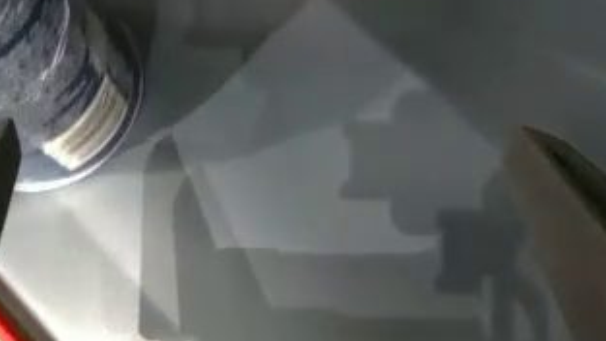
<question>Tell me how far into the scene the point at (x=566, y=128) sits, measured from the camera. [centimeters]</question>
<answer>roughly 23.0cm</answer>
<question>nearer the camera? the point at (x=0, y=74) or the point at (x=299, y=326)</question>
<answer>the point at (x=0, y=74)</answer>
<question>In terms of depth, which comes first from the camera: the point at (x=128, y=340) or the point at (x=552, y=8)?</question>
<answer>the point at (x=128, y=340)</answer>
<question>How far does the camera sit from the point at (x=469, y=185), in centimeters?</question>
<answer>roughly 22.2cm</answer>
